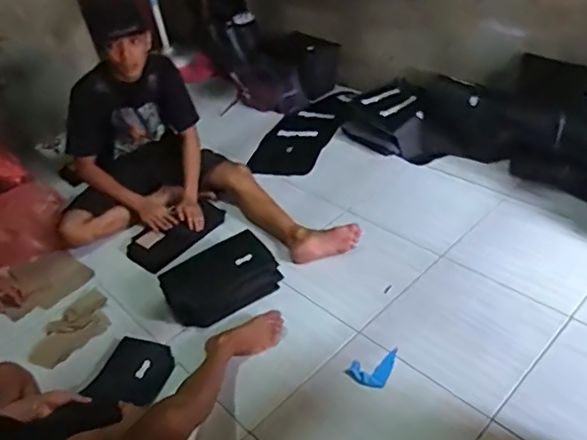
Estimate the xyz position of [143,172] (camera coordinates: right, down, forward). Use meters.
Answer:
(-0.549, -0.174, 1.902)

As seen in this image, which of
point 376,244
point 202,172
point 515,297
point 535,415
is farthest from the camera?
point 202,172

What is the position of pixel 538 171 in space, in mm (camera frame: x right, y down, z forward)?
(811, -160, 1722)

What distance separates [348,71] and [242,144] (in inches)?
22.49

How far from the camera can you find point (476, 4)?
1821 mm

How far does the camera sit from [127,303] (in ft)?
5.171

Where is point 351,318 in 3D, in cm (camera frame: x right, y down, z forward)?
(16.0, 27.3, 144.6)

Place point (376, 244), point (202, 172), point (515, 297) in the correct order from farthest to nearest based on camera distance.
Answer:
1. point (202, 172)
2. point (376, 244)
3. point (515, 297)

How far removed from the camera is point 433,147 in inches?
77.29

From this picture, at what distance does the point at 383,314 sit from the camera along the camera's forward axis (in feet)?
4.746

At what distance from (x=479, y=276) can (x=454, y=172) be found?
488 mm

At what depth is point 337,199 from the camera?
1961mm

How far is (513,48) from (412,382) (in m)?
1.267

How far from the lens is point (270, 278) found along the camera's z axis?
1517 mm

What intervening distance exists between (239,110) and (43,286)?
114.8 cm

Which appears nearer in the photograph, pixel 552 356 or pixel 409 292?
pixel 552 356

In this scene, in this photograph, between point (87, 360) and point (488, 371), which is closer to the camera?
point (488, 371)

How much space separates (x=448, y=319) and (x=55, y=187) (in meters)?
1.525

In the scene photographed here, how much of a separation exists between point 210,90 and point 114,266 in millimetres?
1110

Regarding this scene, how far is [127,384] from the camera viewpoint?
136.2 cm

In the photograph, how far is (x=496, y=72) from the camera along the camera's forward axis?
6.343ft

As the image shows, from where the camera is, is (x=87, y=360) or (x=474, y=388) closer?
(x=474, y=388)

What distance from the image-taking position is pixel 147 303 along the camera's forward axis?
1.570 m
